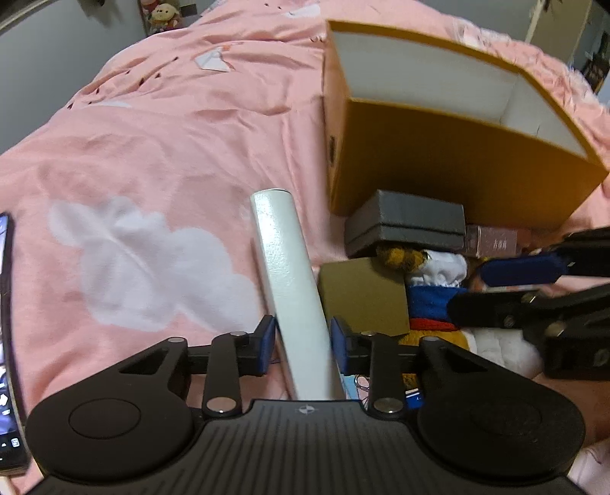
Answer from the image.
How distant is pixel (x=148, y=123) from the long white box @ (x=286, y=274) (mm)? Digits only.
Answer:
199
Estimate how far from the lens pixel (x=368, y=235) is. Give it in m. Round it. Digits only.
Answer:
0.20
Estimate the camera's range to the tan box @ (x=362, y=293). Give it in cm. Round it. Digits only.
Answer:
19
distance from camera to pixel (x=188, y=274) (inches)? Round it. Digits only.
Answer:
7
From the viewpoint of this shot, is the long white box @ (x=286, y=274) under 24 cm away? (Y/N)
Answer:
Y
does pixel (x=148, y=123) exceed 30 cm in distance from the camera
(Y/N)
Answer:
N
